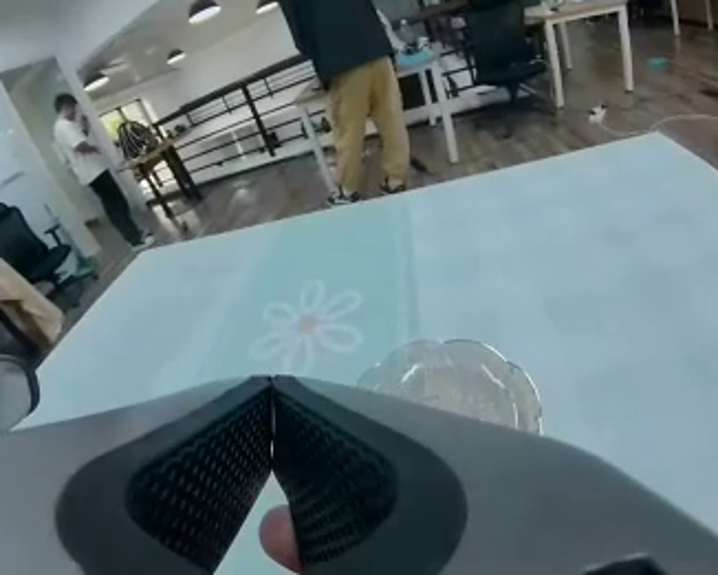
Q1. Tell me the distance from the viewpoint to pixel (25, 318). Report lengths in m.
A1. ~1.7 m

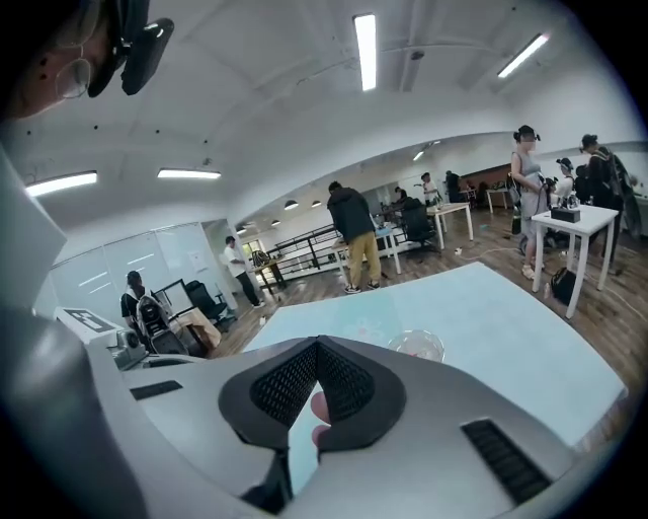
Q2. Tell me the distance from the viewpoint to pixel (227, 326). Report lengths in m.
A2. ~2.5 m

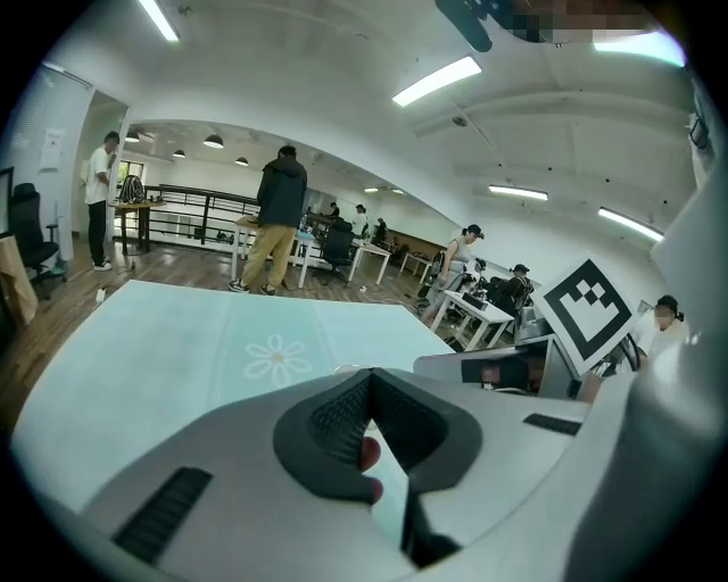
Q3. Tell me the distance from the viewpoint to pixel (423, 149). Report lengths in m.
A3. ~2.9 m

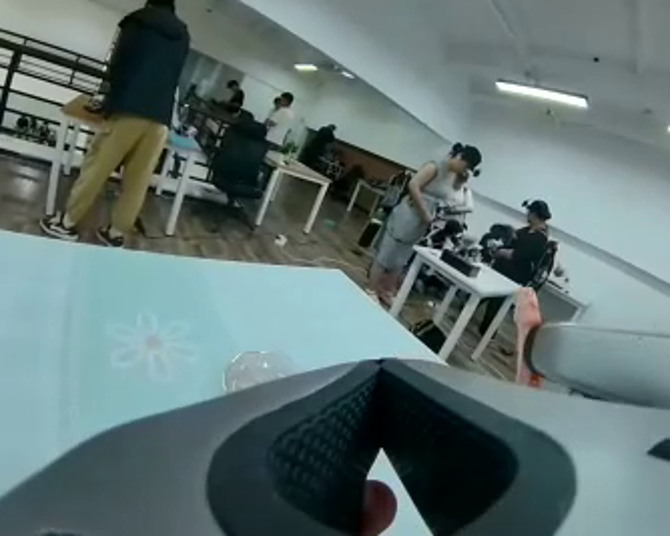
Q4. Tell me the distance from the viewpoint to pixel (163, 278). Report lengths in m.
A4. ~0.6 m

